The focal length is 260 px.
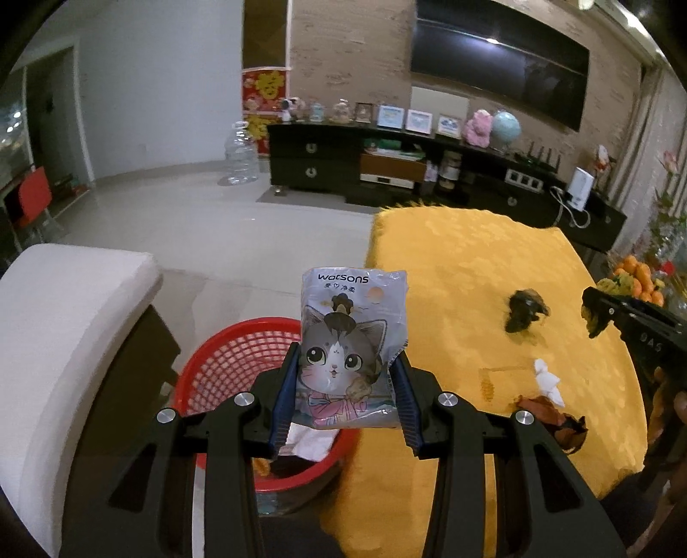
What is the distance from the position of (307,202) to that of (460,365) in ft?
4.228

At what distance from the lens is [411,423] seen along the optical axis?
7.5 centimetres

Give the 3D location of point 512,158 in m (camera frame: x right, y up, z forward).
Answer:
(0.919, 0.697, 1.112)

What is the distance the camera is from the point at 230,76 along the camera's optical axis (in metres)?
1.292

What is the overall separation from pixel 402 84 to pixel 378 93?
171 mm

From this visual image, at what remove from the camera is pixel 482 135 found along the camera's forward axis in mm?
1056

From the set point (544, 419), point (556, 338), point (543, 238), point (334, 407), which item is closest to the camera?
point (334, 407)

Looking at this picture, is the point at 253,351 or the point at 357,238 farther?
the point at 357,238

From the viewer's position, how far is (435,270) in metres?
0.427

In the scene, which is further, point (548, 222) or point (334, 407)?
point (548, 222)

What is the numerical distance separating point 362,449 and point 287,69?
188.4 centimetres

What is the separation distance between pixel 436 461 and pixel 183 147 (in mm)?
2501

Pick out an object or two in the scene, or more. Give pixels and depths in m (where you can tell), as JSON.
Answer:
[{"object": "white padded chair", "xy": [64, 309]}, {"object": "brown wrapper", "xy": [553, 422], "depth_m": 0.185}, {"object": "water bottle", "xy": [240, 154]}, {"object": "black crumpled bag", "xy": [524, 311], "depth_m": 0.319}, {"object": "red mesh basket", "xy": [232, 365]}, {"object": "yellow net", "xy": [487, 387]}]

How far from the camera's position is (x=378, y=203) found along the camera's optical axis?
1.408 metres

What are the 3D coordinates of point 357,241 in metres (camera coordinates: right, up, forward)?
(0.063, 0.197, 1.159)

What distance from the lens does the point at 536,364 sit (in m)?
0.274

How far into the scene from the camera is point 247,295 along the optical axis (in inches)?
35.22

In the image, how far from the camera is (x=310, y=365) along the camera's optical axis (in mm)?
104
